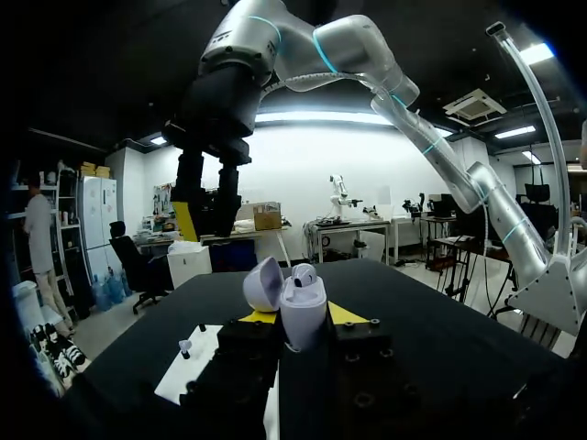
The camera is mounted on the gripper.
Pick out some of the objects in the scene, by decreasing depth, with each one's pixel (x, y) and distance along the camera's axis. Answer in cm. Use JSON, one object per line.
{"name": "cardboard box", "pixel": [245, 211], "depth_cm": 287.2}
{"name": "cardboard box", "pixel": [267, 214], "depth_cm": 239.6}
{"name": "white cabinet", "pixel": [183, 266], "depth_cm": 184.1}
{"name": "white earbud", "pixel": [304, 274], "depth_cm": 10.7}

